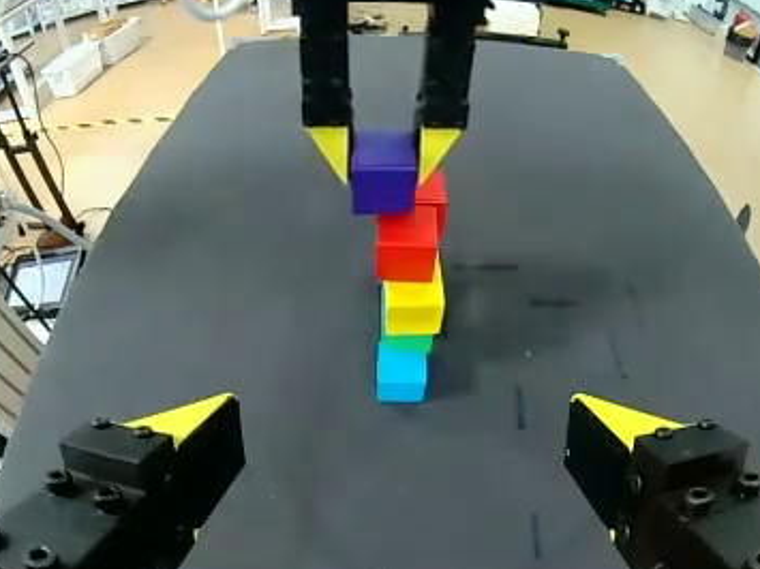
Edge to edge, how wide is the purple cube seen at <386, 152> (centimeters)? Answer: 2.9 cm
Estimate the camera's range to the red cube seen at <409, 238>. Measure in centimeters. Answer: 22.6 cm
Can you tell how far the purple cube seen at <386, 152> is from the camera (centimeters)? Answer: 20.8 cm
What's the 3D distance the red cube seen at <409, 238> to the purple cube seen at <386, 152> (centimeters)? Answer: 4.5 cm
